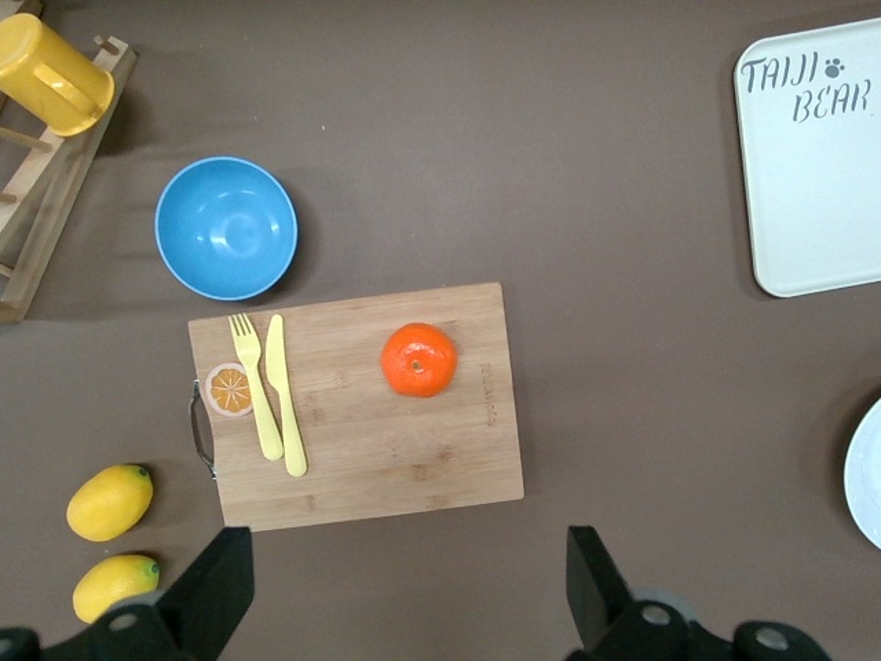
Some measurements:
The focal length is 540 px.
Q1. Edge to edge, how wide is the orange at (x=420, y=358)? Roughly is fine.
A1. roughly 0.07 m

